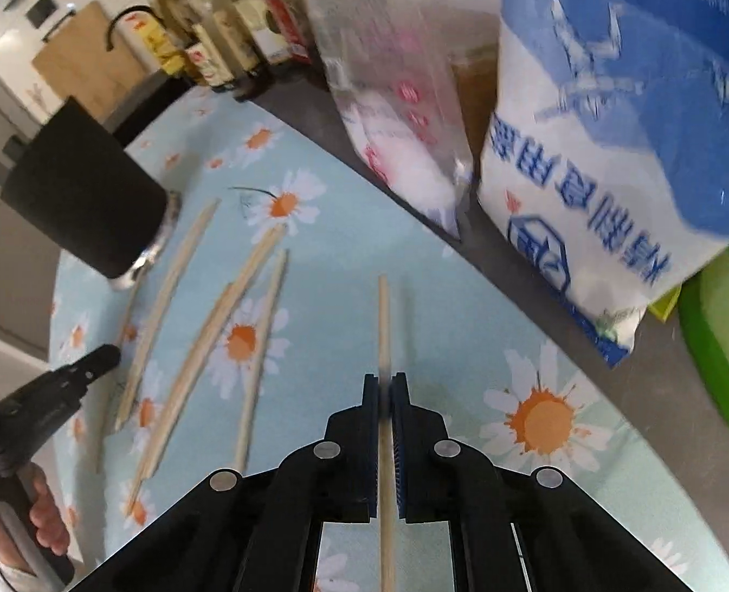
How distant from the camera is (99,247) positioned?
218 millimetres

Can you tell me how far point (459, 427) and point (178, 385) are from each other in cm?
16.8

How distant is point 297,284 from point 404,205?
0.076 metres

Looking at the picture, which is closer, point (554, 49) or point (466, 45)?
point (554, 49)

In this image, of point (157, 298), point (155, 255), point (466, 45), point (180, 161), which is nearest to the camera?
point (466, 45)

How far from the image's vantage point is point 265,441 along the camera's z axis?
153mm

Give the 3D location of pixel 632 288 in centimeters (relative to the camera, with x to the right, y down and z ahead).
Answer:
(9.2, -0.3, 8.8)

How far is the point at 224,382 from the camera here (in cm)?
17.5

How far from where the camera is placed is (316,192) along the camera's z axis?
0.703 feet

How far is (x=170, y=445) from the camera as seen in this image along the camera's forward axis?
169 mm

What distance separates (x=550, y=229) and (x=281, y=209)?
0.558ft

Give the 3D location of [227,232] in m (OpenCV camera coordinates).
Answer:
(-0.101, -0.047, 0.230)

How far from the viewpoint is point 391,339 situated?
15.5 cm

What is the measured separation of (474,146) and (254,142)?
22.1 cm

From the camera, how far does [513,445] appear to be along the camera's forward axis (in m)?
0.117

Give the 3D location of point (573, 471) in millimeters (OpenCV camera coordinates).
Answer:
(85, 72, 103)

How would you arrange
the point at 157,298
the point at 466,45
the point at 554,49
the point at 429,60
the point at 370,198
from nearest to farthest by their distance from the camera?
the point at 554,49
the point at 429,60
the point at 466,45
the point at 370,198
the point at 157,298

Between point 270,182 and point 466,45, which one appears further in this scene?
point 270,182

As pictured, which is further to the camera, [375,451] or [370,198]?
[370,198]

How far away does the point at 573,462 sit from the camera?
0.343ft

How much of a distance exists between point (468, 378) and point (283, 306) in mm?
106

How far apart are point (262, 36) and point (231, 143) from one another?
12.6 cm

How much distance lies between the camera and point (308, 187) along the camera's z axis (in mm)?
219
